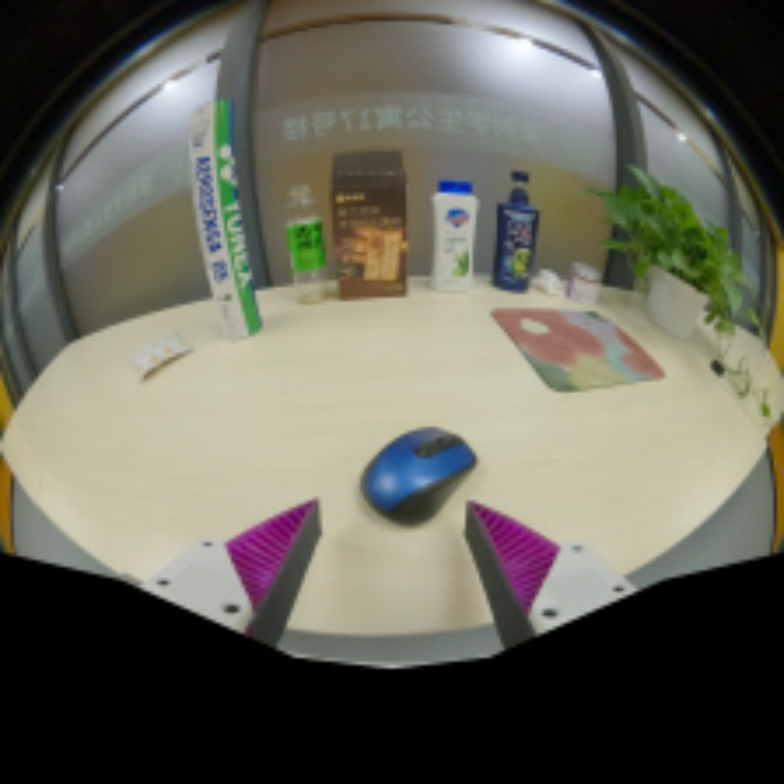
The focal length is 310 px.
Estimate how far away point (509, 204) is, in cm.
43.6
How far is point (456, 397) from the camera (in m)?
0.310
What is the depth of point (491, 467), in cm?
24.1
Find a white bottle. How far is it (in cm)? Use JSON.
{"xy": [456, 208], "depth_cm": 42.6}
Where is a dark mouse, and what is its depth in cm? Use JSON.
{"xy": [414, 474], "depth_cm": 19.8}
